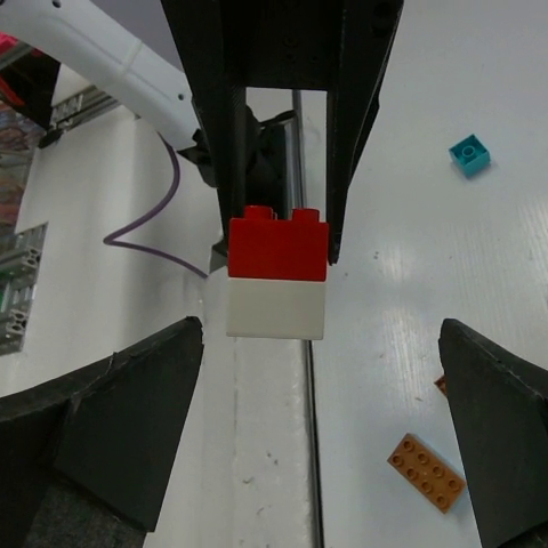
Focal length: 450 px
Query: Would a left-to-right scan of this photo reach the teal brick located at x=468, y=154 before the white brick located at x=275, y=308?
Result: no
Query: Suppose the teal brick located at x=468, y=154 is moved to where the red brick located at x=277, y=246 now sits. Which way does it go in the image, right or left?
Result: left
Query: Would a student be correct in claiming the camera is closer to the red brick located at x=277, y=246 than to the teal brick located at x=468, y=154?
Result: yes
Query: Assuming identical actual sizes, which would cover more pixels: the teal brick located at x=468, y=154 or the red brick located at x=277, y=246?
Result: the red brick
